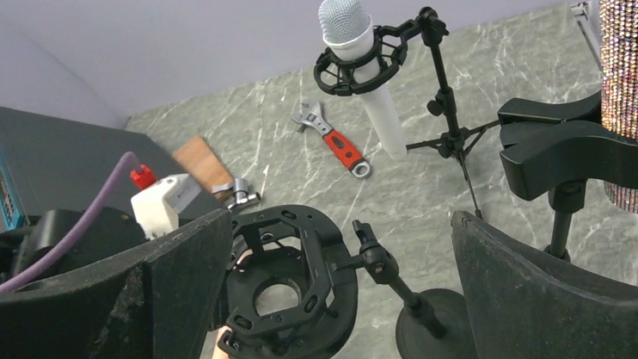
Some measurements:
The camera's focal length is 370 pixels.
[request] Right or left: which way to slide the gripper toward the clip stand at pixel (585,149)?
[reply] Right
[request] What distance along the pointing axis separates the jaws from the empty mount at pixel (284,291)?
[reply] 3 cm
[request] Fingertips: closer than 50 cm to the white microphone at pixel (346,21)? Yes or no?
[reply] Yes
